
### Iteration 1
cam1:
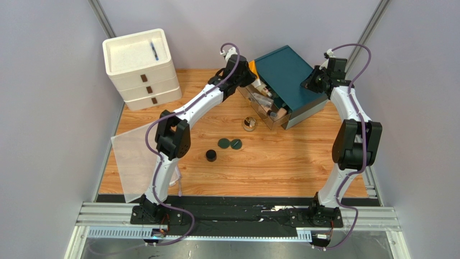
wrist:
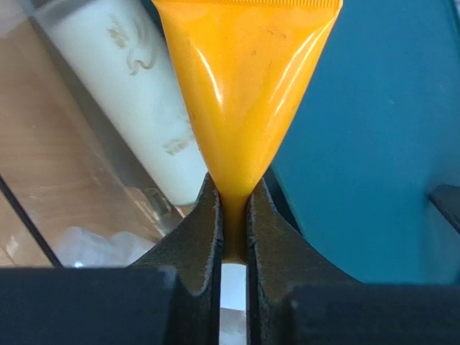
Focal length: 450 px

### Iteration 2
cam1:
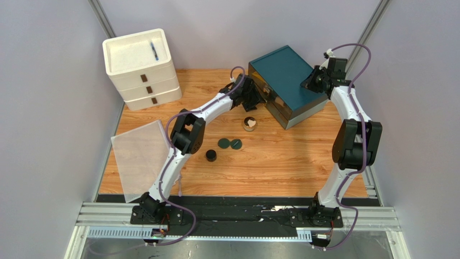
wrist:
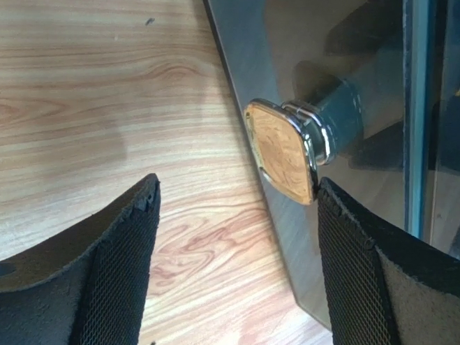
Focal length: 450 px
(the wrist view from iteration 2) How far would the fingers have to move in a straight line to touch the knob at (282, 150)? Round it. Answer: Distance from the claw tips to the knob at (282, 150) is estimated at 2 centimetres.
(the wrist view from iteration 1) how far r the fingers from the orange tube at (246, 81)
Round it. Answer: Measured from the fingertips, the orange tube at (246, 81) is 5 centimetres away.
